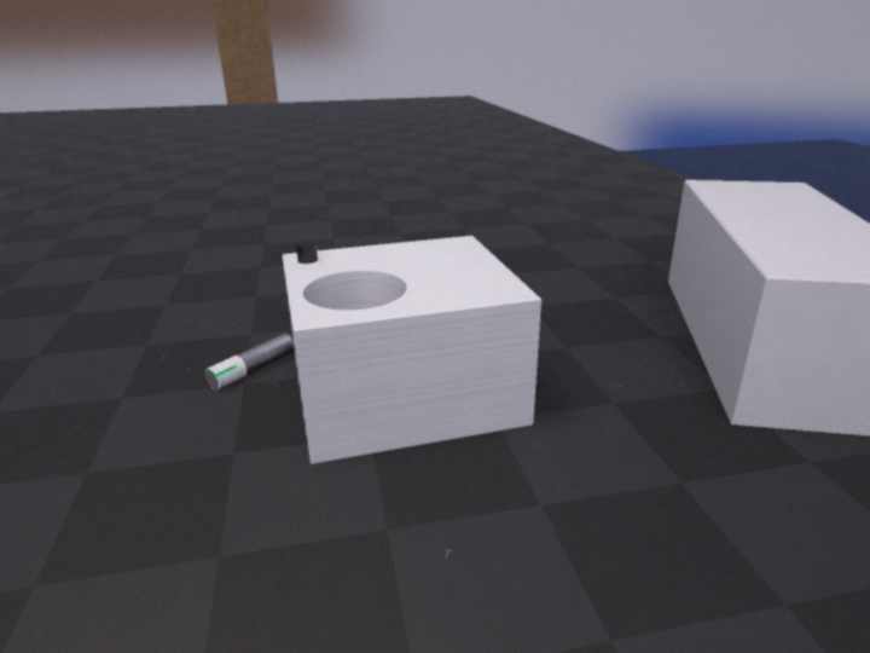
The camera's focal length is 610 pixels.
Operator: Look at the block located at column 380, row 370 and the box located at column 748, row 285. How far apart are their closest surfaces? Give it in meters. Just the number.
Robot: 0.079
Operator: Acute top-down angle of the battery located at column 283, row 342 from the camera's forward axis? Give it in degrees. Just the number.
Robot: 38
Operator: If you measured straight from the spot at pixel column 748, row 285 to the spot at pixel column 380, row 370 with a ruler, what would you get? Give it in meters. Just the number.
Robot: 0.145
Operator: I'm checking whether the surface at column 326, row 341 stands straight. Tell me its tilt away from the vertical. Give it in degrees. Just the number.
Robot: 0
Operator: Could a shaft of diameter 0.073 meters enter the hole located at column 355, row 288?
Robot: No.
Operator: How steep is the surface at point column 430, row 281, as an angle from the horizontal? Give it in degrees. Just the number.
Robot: 0
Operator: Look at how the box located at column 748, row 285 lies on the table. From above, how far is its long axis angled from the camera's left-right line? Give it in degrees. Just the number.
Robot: 80
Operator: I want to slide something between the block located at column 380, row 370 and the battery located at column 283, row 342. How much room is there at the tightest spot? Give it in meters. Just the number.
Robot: 0.007
